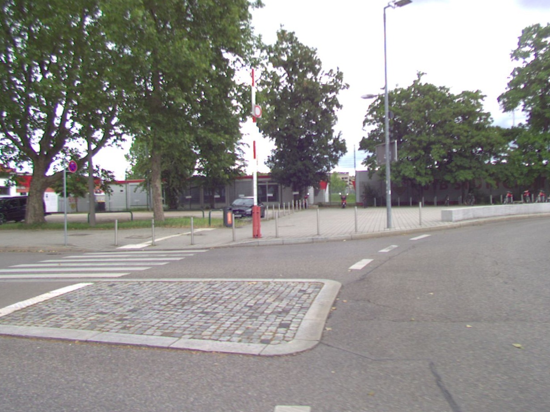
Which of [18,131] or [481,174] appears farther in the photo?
[481,174]

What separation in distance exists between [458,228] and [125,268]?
500 inches

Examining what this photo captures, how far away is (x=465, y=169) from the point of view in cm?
3702

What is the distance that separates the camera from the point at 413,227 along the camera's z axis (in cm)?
1844

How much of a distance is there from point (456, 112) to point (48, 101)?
99.1ft

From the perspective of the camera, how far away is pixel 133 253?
50.2 feet

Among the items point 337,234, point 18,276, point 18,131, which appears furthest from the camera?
point 18,131

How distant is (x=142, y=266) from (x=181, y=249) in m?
4.09

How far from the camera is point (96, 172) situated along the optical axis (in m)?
27.1

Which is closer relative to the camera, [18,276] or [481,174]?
[18,276]

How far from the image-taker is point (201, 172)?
45.1 m

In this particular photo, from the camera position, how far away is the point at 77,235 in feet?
75.0

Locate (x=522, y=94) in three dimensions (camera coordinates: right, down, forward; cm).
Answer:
(2151, -941, 3757)

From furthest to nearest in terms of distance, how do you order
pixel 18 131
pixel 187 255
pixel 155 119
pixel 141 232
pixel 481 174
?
1. pixel 481 174
2. pixel 18 131
3. pixel 141 232
4. pixel 155 119
5. pixel 187 255

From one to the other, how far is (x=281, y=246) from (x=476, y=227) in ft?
30.0

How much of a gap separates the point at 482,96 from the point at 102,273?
1495 inches

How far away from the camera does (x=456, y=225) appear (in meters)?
18.1

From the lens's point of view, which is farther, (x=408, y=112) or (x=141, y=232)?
(x=408, y=112)

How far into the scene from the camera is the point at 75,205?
2036 inches

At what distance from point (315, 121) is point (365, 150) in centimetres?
528

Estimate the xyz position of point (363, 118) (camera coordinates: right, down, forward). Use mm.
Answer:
(8281, -7889, 41061)

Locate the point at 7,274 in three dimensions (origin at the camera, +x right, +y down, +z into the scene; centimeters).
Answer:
(-635, 159, 1098)

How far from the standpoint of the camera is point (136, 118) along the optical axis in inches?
801
